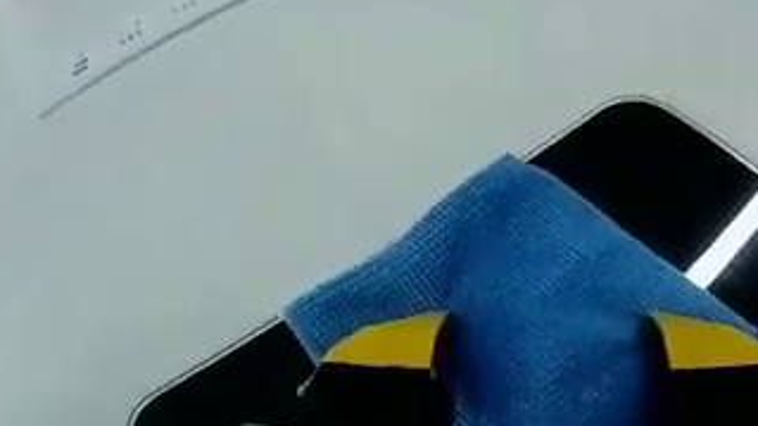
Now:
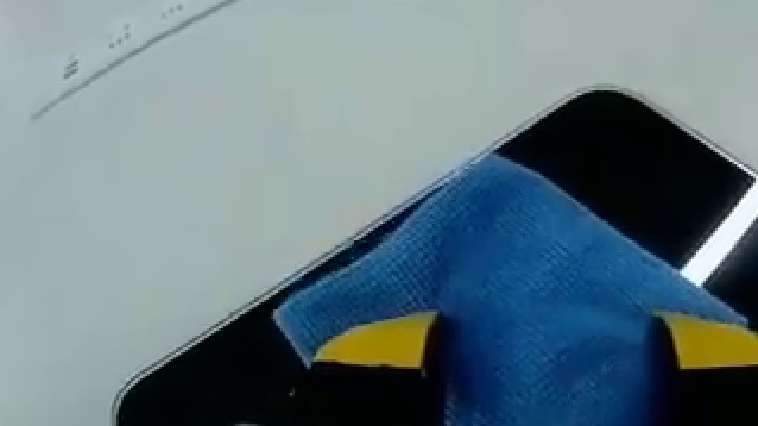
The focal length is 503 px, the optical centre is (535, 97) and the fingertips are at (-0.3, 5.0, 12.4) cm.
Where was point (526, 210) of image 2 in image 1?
[540, 212]
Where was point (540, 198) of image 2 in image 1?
[554, 200]
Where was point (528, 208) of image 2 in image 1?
[542, 210]
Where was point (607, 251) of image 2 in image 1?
[621, 257]
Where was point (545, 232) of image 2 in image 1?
[558, 235]
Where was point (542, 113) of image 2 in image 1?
[575, 123]
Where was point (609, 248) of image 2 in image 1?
[624, 255]
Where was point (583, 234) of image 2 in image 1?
[597, 238]
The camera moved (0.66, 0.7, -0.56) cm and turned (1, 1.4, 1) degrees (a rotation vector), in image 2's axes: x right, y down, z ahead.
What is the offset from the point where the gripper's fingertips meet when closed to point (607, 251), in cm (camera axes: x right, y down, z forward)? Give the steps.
Match in image 1: (621, 257)
Lens distortion: too large to triangulate
Depth: about 13.1 cm
Right of the camera = (x - centre x) * depth / focal length = (607 - 535) * 13.1 / 503 = 1.9 cm
Down from the camera = (y - centre y) * depth / focal length = (251 - 97) * 13.1 / 503 = 4.0 cm
Offset = (right, down, depth) - fingertips = (1.9, 4.0, 13.1) - (-0.3, 5.0, 12.4) = (2.2, -1.0, 0.7) cm
Would the fingertips close on that exact spot? maybe
